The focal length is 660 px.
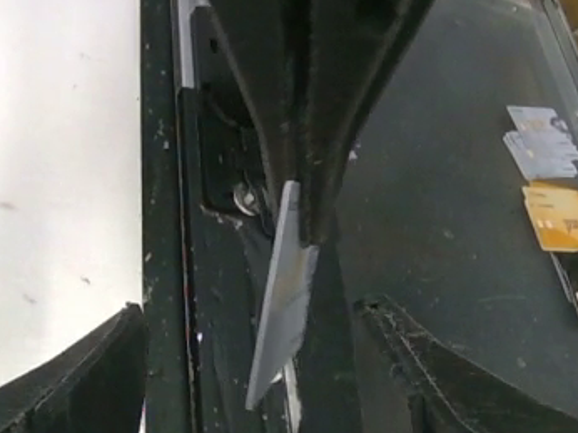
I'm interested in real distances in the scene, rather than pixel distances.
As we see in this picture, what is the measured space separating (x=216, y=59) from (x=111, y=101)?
0.340 feet

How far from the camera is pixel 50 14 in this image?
1.594 feet

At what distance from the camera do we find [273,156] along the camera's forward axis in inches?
6.05

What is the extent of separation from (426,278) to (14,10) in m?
0.382

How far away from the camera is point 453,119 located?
684 millimetres

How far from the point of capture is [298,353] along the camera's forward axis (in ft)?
1.478

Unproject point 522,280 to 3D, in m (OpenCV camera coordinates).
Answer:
(0.218, 0.060, 0.612)

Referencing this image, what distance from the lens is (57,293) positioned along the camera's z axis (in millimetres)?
387

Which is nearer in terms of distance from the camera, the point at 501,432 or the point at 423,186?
the point at 501,432

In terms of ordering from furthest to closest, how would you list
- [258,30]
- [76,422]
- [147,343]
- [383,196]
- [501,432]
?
[383,196], [147,343], [258,30], [76,422], [501,432]

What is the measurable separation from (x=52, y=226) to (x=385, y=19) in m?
0.335

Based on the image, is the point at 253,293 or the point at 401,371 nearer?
the point at 401,371

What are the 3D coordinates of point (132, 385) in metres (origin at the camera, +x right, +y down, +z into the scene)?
(-0.031, 0.034, 0.130)

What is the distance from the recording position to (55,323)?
14.90 inches

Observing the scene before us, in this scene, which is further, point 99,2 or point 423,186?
point 423,186

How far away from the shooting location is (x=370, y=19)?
0.387 feet

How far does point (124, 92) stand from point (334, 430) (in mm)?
285

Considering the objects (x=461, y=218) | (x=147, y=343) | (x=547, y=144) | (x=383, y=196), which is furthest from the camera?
(x=547, y=144)

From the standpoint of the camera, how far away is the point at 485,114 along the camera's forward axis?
71.8cm

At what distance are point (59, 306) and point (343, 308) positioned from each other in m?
0.207

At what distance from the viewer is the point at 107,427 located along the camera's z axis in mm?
111

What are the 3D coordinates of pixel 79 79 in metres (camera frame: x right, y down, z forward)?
(-0.151, -0.099, 0.470)

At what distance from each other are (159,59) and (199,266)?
0.592 feet
